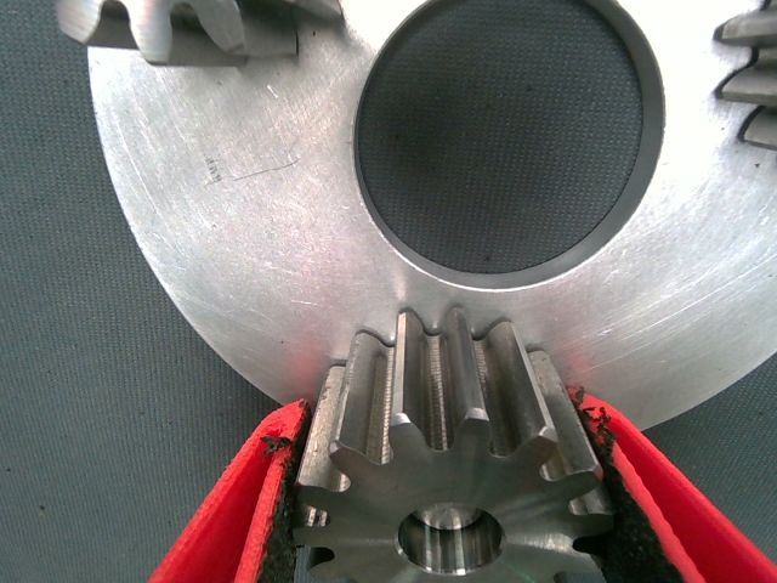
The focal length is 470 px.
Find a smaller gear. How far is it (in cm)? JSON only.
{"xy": [754, 85], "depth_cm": 6.9}
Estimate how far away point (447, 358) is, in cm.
8.4
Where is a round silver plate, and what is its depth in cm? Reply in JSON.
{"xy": [231, 160], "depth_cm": 7.9}
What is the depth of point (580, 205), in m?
0.087
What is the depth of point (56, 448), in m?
0.121
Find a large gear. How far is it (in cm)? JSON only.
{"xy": [452, 467], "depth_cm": 6.9}
